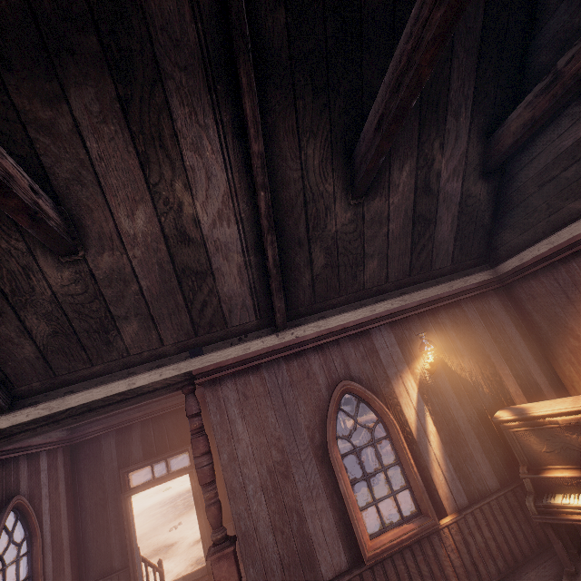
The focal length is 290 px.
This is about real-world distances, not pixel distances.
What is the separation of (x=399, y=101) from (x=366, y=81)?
1.22m

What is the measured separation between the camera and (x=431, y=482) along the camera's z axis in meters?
4.35

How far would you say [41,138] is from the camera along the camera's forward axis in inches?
122

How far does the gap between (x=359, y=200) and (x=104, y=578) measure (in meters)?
9.46

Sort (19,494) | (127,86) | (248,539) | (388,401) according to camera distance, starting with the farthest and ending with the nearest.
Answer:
1. (19,494)
2. (388,401)
3. (248,539)
4. (127,86)

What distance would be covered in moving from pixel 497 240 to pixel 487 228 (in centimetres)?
34

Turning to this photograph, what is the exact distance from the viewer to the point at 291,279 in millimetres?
4746

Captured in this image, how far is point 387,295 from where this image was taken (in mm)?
5508

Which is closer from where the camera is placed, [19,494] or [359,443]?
[19,494]

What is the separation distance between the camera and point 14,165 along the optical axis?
8.88 ft

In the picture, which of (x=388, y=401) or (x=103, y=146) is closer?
(x=103, y=146)

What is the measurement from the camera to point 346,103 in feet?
13.0

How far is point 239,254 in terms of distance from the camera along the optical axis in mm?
4301

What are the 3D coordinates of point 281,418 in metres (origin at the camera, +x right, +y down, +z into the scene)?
(-0.13, 1.94, 4.39)

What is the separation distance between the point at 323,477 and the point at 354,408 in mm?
27116

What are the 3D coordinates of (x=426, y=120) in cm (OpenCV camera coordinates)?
(207, -260, 443)

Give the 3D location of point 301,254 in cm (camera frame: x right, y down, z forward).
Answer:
(18, -57, 463)

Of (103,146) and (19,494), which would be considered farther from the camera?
(19,494)

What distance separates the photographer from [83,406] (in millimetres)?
4039

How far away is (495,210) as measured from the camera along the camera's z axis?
220 inches

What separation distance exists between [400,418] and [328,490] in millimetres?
1542

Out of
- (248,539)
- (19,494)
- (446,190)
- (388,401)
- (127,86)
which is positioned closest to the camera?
(127,86)

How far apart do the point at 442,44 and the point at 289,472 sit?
5.23 m
